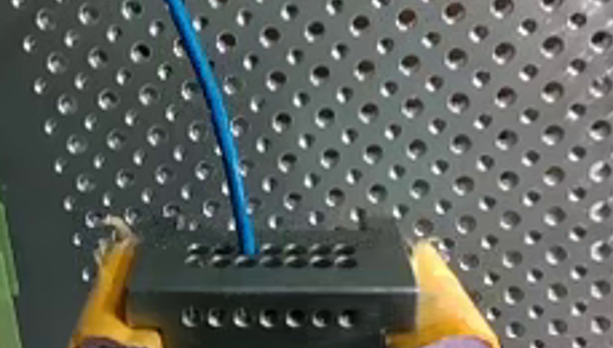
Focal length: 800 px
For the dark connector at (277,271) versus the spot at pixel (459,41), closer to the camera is the dark connector at (277,271).
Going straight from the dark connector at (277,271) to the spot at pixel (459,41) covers 10 inches.
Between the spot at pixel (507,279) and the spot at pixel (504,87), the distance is 4 inches.
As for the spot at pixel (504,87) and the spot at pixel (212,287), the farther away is the spot at pixel (504,87).
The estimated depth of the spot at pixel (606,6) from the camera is 14 inches.
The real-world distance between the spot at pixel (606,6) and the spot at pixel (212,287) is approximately 11 inches.
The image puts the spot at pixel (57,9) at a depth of 14 inches.
